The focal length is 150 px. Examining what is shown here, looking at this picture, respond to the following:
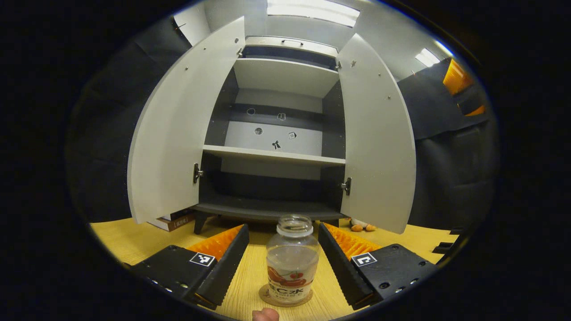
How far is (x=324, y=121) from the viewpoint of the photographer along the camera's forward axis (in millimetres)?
639

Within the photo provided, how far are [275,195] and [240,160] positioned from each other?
230 millimetres

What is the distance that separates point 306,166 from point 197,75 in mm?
560

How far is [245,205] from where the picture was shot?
0.433 meters

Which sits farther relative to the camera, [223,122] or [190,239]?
[223,122]

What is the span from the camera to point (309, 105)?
2.210 feet

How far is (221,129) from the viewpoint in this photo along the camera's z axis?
0.500 m

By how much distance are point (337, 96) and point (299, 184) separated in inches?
18.43

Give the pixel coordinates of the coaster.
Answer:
[267, 298]

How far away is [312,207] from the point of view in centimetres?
47.6

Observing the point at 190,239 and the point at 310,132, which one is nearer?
the point at 190,239

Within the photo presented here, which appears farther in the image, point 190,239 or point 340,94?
point 340,94

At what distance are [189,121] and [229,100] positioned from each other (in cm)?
33.4

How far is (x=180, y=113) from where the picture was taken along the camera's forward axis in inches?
8.08

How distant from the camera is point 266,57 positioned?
1.728 ft

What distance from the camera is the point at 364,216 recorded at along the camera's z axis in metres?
0.293

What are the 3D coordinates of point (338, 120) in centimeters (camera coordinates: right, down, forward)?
(20.5, -18.5, 49.4)

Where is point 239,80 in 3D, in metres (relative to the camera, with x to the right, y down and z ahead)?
(-0.216, -0.446, 0.554)
